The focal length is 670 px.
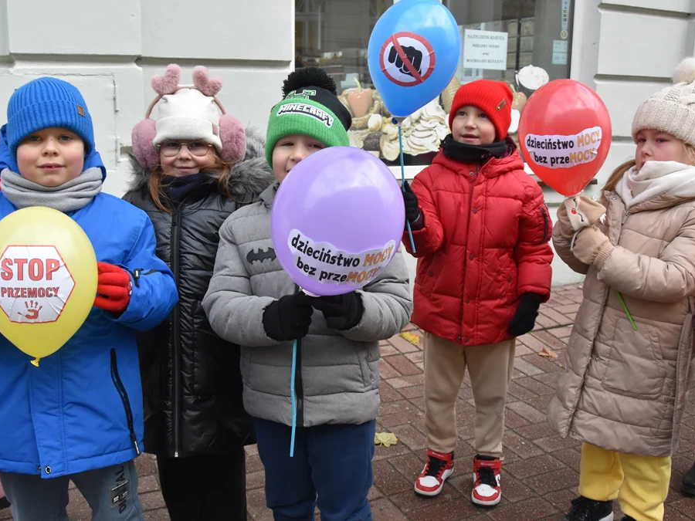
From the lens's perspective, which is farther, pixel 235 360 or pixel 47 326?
pixel 235 360

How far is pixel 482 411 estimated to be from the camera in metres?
3.10

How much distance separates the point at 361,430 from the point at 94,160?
47.1 inches

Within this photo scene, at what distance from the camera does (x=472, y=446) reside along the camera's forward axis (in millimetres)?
3508

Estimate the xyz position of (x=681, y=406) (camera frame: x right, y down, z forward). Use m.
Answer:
(1.26, 0.55, 2.54)

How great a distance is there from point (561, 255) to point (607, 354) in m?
0.44

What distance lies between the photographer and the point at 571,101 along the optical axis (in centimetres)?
246

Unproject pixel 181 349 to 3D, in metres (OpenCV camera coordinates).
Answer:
(-0.56, 0.30, 2.23)

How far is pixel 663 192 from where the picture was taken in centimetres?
247

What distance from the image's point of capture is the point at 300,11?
5149mm

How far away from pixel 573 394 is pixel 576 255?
0.57m

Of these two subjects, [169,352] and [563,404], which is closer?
[169,352]

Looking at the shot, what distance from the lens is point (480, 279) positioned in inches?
115

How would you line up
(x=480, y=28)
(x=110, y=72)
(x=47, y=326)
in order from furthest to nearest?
(x=480, y=28)
(x=110, y=72)
(x=47, y=326)

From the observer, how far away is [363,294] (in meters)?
1.99

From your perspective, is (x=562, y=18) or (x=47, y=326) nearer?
(x=47, y=326)

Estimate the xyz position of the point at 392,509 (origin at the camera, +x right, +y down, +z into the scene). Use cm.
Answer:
(20, 110, 296)

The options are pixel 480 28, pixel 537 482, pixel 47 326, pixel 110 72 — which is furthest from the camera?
pixel 480 28

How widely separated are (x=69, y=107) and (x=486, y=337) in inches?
75.2

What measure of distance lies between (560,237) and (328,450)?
1.29 meters

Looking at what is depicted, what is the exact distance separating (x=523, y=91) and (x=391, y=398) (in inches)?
137

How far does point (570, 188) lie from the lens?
2.52 metres

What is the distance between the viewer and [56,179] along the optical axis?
194 centimetres
